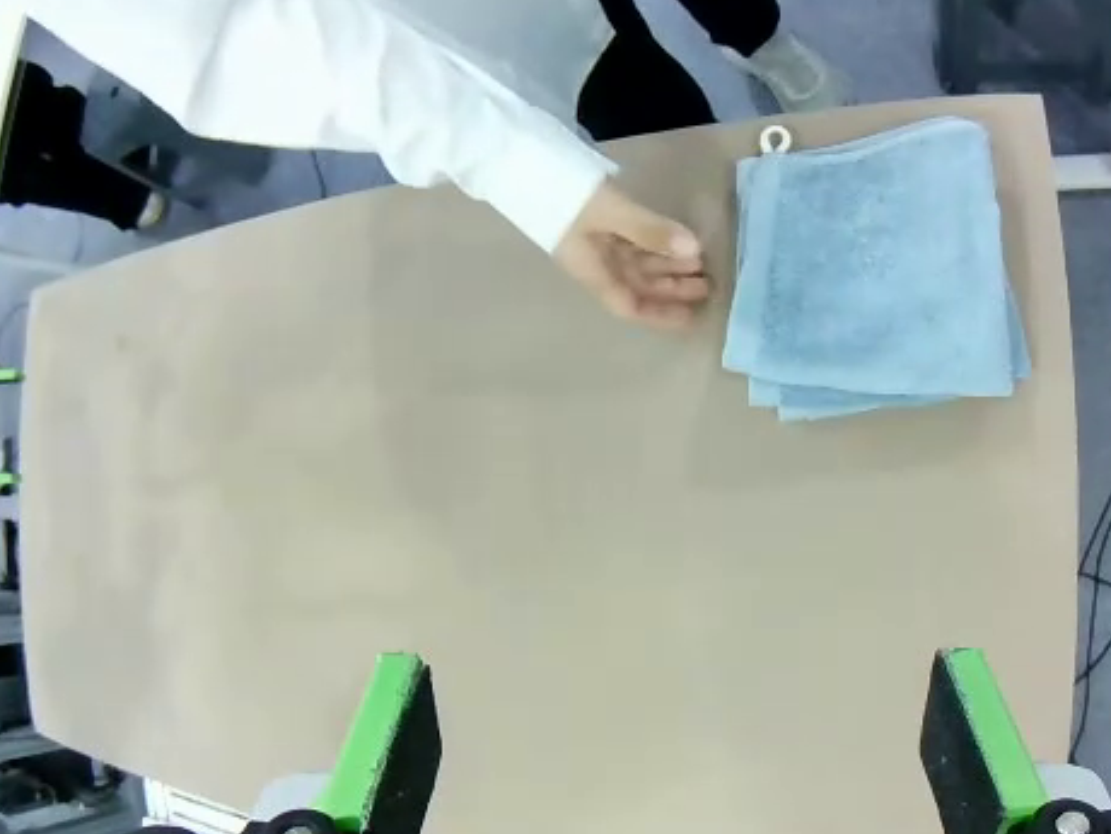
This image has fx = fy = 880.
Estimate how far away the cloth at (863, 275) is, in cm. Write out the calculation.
Physical size: about 18.1 cm
Edge pixels: (733, 300), (1000, 251)
Apparent size = sqrt((1000 - 733)^2 + (300 - 251)^2) = 271 px
Distance = focal length * physical size / apparent size = 880 * 18.1 / 271 = 58.8 cm
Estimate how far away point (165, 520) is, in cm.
83.0
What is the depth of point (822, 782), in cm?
57.7
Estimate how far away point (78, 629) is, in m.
0.891
